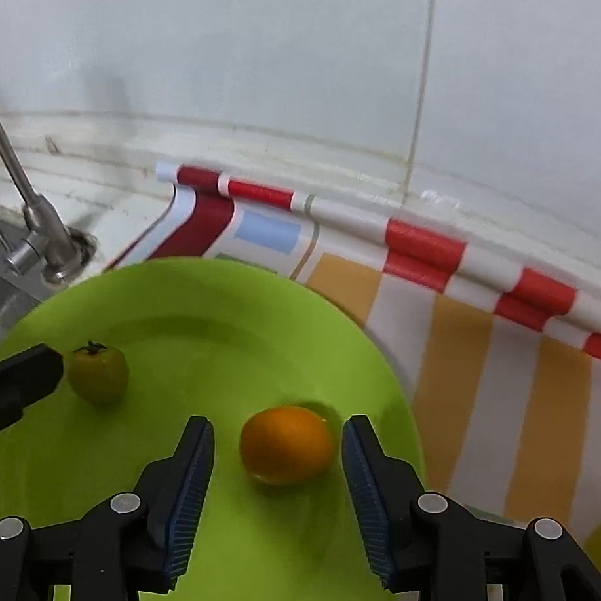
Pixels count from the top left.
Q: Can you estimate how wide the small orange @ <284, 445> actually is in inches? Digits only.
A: 1.4
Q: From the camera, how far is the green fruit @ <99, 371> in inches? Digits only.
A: 6.5
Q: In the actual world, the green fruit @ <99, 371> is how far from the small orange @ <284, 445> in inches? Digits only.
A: 3.4
